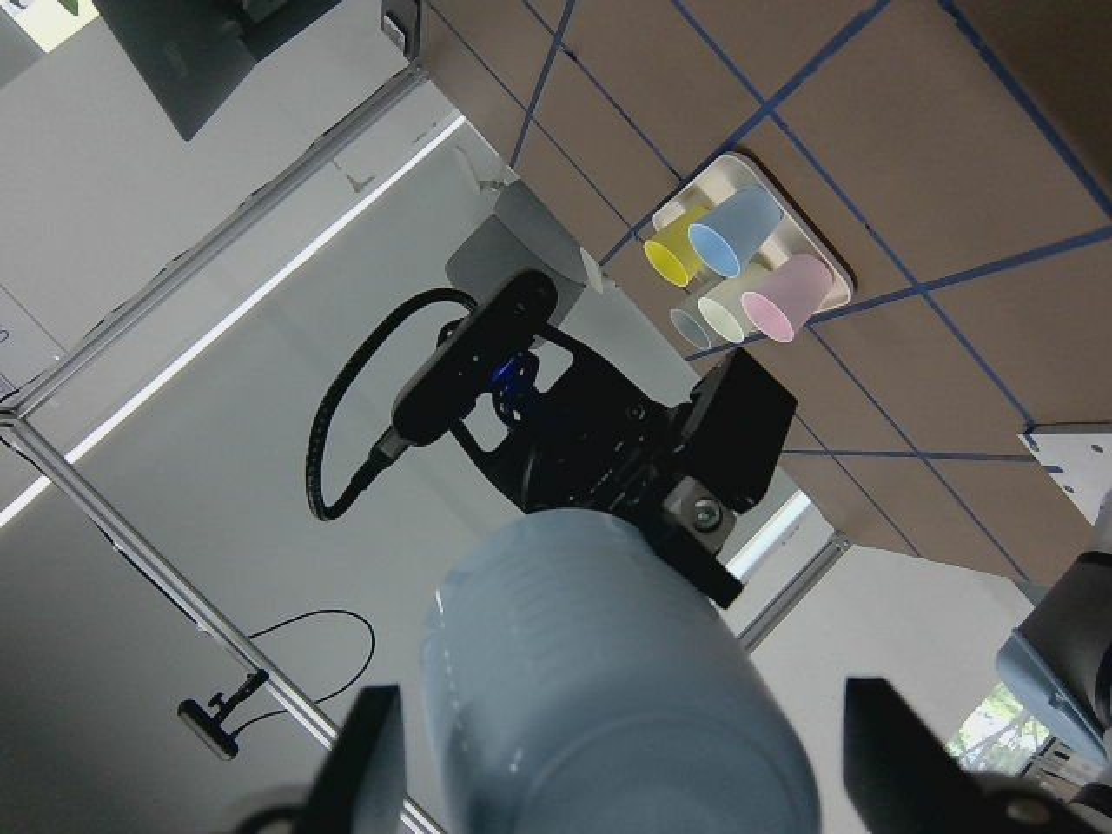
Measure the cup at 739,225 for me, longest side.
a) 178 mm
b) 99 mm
b
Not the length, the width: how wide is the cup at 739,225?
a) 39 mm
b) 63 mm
b
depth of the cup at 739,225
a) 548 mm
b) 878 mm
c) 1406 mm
b
